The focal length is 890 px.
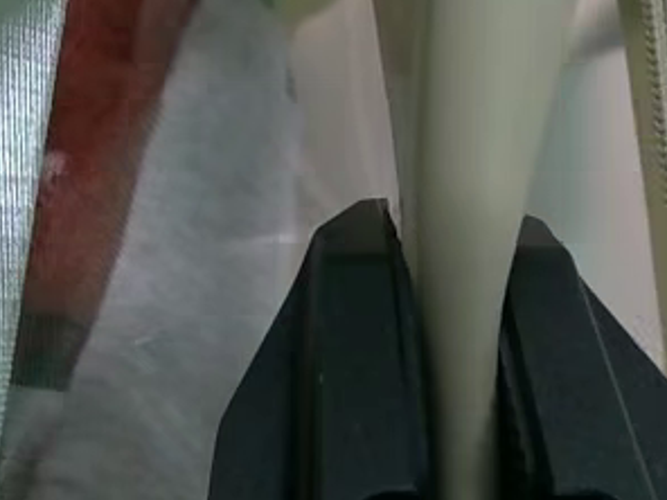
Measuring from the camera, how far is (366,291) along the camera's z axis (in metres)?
0.072

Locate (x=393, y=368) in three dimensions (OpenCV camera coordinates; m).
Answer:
(0.004, 0.008, 0.066)

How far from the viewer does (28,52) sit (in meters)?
0.094

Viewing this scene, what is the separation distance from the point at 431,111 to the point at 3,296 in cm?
4.8

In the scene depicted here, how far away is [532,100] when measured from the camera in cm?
7.4

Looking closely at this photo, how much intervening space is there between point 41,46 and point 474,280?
0.054 metres

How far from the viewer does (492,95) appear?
72 millimetres

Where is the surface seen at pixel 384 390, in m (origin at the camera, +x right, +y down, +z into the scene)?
(0.004, 0.010, 0.065)

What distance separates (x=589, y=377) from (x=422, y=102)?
2.5 centimetres

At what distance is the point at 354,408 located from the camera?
64 mm

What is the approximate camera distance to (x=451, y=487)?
0.228 feet

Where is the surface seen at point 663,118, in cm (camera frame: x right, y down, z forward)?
(4.1, -1.6, 10.8)

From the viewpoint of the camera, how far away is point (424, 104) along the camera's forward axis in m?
0.072

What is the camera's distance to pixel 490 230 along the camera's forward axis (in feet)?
0.234

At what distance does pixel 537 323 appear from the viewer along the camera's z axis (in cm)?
6.9
